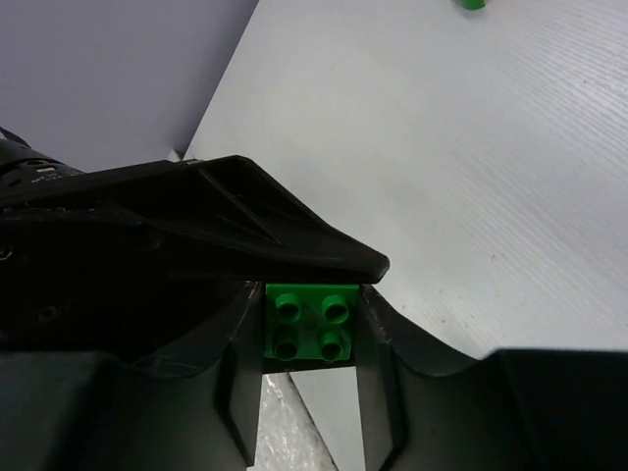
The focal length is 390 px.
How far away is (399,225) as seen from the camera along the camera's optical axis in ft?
1.199

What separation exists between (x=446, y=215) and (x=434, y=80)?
12.6 centimetres

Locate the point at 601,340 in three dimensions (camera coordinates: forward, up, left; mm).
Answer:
(249, -69, -190)

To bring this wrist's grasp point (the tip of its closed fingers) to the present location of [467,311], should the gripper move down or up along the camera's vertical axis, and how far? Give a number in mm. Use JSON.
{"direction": "down", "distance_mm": 42}

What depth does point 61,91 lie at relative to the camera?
0.570 m

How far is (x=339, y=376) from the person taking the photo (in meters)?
0.401

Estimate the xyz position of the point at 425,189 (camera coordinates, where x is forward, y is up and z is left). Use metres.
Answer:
(0.349, 0.040, -0.104)

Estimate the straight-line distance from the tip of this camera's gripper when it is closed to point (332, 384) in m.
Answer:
0.293

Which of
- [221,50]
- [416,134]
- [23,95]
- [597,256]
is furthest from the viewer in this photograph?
[221,50]

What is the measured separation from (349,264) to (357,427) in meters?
0.314

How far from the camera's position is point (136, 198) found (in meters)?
0.130

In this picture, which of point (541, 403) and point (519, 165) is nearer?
point (541, 403)

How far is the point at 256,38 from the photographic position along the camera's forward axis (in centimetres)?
56.6

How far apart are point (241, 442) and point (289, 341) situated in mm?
41

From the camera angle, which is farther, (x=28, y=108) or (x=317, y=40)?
(x=28, y=108)

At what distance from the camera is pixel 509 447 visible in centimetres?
3.5

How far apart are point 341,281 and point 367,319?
0.025 m

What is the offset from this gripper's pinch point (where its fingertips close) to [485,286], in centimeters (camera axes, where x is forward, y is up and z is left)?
(15.5, -2.0, -13.8)

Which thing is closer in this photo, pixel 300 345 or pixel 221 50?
pixel 300 345

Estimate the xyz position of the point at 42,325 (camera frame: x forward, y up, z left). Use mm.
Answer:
(124, -30, 87)

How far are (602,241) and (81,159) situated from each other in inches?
28.36

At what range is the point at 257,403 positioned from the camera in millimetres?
111

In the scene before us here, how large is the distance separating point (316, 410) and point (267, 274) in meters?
0.346

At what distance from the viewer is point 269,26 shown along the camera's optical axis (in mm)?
546

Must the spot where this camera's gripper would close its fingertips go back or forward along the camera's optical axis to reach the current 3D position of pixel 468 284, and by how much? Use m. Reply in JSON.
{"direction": "forward", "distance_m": 0.165}

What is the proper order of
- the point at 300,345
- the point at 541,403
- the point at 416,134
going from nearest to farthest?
the point at 541,403 < the point at 300,345 < the point at 416,134

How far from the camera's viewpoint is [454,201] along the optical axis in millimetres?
329
